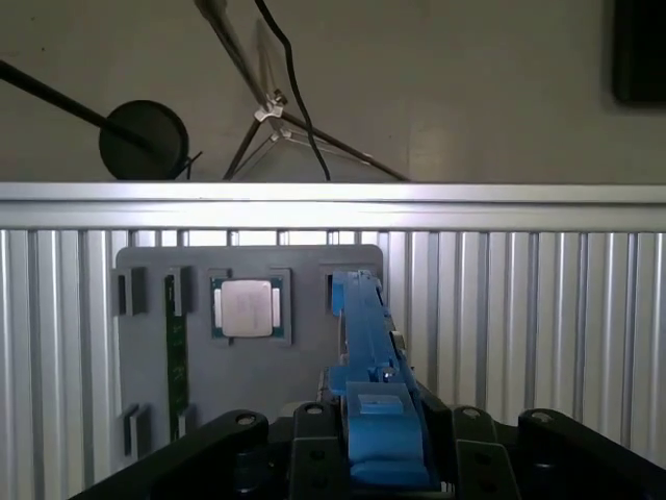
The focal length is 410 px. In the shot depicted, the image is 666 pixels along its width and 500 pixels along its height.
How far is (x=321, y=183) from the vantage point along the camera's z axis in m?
0.324

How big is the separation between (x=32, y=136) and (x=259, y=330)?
1143mm

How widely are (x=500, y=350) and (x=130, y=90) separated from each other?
1.145 metres

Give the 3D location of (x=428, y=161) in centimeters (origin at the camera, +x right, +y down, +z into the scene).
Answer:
(26.3, -25.8, 113.4)

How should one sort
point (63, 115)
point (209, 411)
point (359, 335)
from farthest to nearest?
point (63, 115), point (209, 411), point (359, 335)

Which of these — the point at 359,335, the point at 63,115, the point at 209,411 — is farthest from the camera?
the point at 63,115

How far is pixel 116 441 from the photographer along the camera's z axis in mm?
301

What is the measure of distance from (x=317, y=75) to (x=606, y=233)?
3.156 feet

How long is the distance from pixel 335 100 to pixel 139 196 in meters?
0.900

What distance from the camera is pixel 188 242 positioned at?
1.085ft

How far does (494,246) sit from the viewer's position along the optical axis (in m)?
0.335

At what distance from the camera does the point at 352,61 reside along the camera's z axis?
113.5 centimetres

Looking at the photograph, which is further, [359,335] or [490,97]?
[490,97]

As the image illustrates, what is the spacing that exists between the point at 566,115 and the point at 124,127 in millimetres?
1174

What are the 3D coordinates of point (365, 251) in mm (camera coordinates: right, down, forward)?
(26, -3, 329)

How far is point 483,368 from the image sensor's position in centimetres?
33.3

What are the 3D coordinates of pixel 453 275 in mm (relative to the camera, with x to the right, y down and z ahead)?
(97, 16, 333)

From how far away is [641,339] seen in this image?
33.5cm

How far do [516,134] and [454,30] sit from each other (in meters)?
0.341

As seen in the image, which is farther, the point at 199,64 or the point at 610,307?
the point at 199,64

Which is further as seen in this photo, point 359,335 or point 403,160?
point 403,160

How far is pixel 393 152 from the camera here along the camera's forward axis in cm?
113.1

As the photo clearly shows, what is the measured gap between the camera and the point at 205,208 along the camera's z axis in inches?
12.98
